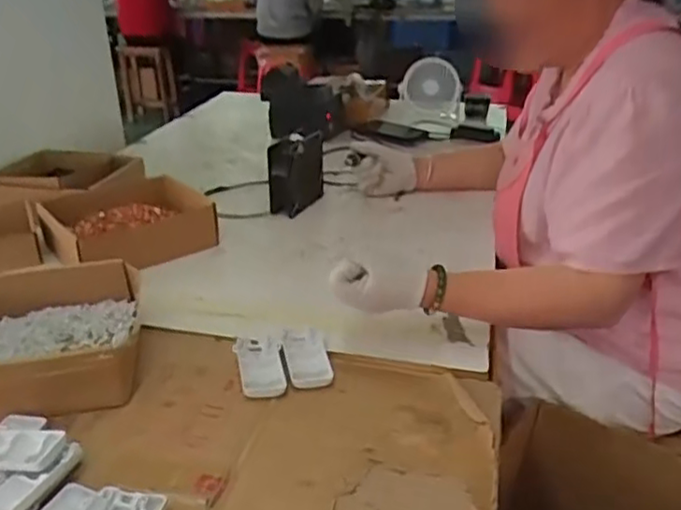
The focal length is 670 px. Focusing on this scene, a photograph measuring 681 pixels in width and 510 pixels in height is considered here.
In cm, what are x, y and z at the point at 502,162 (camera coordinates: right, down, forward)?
(25.4, -14.6, 104.8)

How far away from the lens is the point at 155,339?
2.500ft

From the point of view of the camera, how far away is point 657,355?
800mm

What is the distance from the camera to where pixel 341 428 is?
0.636 metres

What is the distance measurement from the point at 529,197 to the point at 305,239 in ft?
1.044

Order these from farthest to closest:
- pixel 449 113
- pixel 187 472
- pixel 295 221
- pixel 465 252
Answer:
pixel 449 113 → pixel 465 252 → pixel 295 221 → pixel 187 472

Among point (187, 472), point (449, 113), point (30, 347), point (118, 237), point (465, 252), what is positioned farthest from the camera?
point (449, 113)

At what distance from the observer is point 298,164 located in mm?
1064

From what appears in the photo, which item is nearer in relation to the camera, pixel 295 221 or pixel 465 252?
pixel 295 221

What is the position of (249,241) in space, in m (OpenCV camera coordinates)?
(-0.133, -0.020, 0.972)

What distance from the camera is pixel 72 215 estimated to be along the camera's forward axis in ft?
3.231

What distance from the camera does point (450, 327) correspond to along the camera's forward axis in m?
0.763

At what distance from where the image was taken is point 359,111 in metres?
1.433

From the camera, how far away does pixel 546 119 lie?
0.837m

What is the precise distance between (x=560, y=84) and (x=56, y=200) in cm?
72.1

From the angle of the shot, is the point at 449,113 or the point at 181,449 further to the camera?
the point at 449,113

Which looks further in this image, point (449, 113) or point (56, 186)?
point (449, 113)

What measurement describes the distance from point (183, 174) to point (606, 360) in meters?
0.842

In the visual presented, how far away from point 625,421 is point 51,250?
0.805 metres

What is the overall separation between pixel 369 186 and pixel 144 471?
60.2 centimetres

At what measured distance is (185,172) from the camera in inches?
50.96

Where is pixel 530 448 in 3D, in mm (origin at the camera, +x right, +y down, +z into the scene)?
(241, 246, 850)

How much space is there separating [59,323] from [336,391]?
333mm
